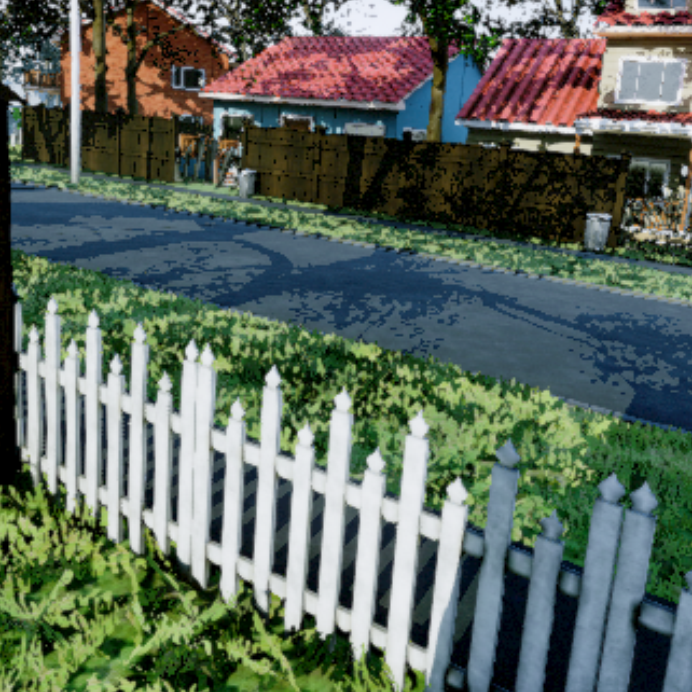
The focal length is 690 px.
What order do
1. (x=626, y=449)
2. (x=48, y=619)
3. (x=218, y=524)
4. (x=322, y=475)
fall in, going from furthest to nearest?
(x=626, y=449)
(x=218, y=524)
(x=48, y=619)
(x=322, y=475)

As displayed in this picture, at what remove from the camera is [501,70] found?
24769 millimetres

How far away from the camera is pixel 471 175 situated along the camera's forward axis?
19435 mm

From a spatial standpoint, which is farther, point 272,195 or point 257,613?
point 272,195

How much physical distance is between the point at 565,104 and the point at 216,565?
2229 cm

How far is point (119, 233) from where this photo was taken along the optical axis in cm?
1504

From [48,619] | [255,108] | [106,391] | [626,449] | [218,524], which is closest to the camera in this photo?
[48,619]

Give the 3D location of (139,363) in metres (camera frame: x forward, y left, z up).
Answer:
(3.60, 1.01, -0.07)

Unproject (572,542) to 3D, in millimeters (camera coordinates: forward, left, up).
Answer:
(4177, -1382, -1174)

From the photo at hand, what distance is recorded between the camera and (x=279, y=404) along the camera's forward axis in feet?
10.1

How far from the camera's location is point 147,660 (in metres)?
3.14

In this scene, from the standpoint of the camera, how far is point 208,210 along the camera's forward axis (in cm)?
2013

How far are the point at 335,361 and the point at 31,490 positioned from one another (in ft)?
11.3

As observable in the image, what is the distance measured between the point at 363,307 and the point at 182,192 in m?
15.6

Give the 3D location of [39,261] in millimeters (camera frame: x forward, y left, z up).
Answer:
(11293, 4718, 1371)

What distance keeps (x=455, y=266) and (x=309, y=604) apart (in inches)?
463

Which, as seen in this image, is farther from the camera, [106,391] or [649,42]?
[649,42]

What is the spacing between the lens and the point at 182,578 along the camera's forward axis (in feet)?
12.1

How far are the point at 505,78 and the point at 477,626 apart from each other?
24881 mm

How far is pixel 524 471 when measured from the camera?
16.4ft

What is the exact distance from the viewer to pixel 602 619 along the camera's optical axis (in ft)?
7.68

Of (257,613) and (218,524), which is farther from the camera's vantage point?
(218,524)

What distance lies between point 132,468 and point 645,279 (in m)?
12.6
